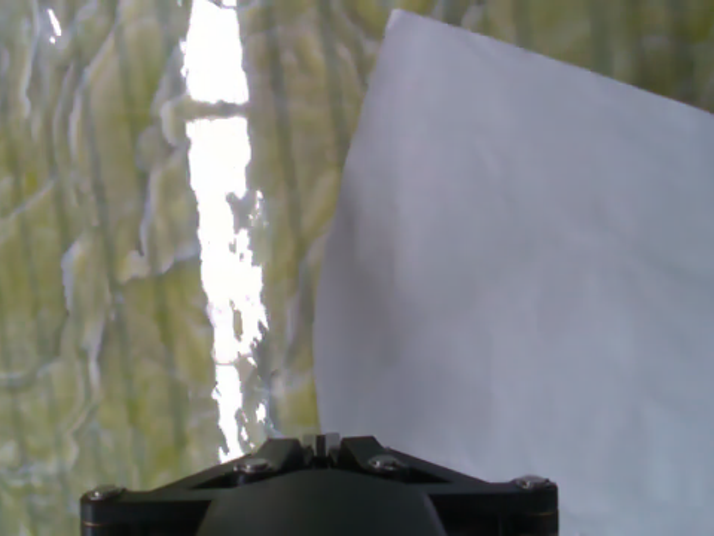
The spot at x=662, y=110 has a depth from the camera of 31.6 cm.
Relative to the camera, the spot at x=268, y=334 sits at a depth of 46.9 cm.
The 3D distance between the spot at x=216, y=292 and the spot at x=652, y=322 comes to 28.6 cm.
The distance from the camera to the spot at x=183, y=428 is 50.3 cm.
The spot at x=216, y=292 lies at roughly 47.9 cm from the camera.
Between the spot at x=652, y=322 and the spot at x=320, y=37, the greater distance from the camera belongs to the spot at x=320, y=37.
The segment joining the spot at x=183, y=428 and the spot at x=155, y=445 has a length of 3.2 cm.
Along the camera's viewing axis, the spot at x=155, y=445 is 51.5 cm out.
